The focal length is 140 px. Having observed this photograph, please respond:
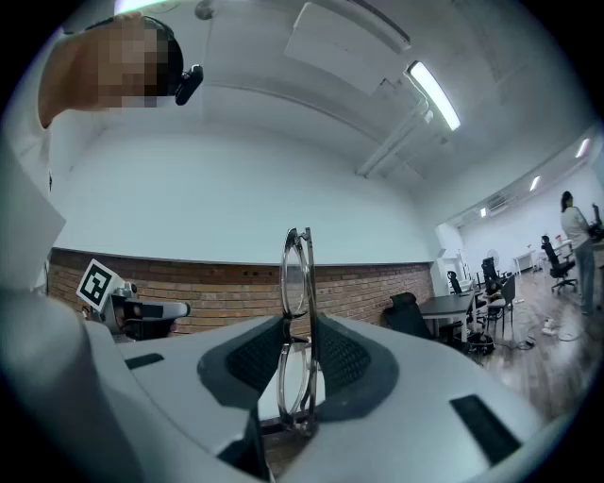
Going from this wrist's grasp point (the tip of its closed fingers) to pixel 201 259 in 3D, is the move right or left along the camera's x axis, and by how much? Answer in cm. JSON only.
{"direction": "left", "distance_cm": 63.9}

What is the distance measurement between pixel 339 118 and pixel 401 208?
1747 mm

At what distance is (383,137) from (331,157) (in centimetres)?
95.5

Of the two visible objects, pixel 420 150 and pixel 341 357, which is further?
pixel 420 150

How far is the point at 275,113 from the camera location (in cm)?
131.8

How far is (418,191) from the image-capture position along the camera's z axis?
2.457 m

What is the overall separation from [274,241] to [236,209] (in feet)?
1.231

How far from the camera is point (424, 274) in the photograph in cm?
203.1

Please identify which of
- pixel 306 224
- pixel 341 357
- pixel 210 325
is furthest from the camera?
pixel 306 224

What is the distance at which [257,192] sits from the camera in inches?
44.46

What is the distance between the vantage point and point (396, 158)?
1940 millimetres

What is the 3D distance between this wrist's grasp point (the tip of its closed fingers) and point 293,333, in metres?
1.086

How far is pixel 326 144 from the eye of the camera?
1.778m

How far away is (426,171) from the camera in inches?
84.90

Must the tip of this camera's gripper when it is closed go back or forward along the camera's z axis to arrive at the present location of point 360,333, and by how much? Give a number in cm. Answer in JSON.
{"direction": "back", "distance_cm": 3.6}

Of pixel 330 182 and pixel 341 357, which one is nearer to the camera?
pixel 341 357

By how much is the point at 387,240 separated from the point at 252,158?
1791 mm

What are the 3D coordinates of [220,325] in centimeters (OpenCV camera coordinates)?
(-56.3, 56.5, 81.6)

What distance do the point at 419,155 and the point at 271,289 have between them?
3.074 m

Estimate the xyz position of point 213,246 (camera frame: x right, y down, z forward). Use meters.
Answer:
(-0.590, 0.022, 0.857)

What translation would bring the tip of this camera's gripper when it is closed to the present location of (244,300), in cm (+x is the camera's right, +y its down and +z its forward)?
(-40.8, 35.8, 83.8)

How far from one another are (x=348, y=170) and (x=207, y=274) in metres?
2.066

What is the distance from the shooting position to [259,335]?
0.254ft

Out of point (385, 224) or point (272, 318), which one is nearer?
point (272, 318)

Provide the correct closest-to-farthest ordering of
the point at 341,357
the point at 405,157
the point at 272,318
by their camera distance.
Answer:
the point at 341,357 → the point at 272,318 → the point at 405,157

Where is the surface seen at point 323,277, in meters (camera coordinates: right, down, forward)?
(0.185, 0.311, 1.255)

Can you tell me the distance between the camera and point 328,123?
147.8cm
